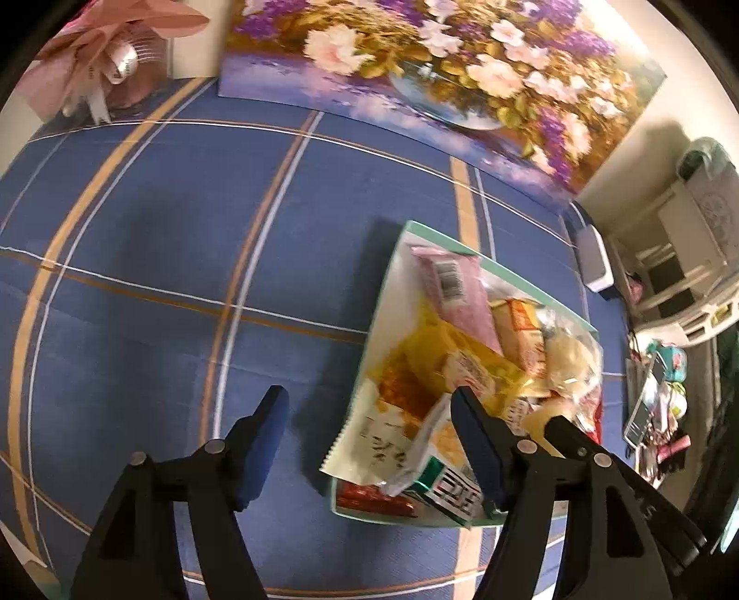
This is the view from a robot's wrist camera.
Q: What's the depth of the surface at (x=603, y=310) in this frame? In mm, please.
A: 360 millimetres
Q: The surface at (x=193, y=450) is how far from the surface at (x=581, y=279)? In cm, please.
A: 52.6 centimetres
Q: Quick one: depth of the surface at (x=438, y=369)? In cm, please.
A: 16.6 centimetres
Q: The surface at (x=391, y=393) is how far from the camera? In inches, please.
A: 6.9 inches
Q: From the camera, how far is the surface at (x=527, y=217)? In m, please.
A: 0.359 metres
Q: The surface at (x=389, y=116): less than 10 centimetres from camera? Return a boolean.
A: false
